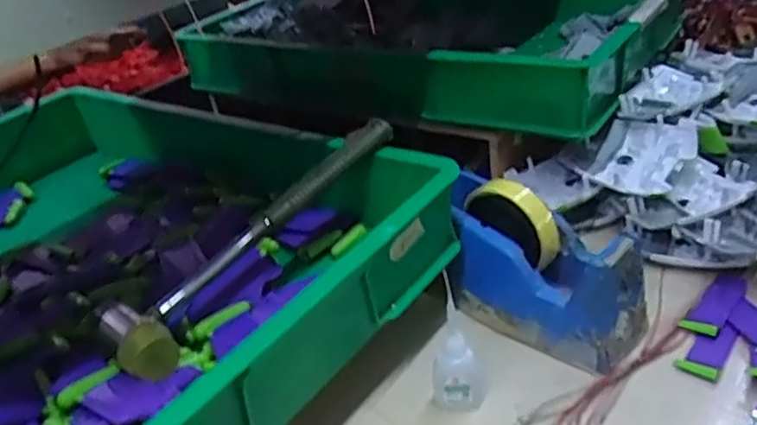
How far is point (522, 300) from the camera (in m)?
0.521
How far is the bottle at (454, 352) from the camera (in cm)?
48.7
